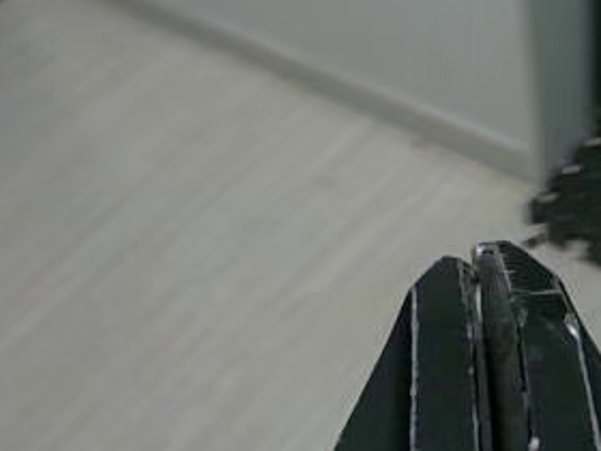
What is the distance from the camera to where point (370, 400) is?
83 millimetres

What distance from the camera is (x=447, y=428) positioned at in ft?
0.245

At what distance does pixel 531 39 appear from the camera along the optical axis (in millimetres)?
943

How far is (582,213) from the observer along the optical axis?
3.432 feet

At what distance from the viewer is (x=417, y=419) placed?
0.076 m

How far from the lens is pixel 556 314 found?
0.084 metres

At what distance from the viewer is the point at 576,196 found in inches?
41.78

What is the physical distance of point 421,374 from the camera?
0.081m
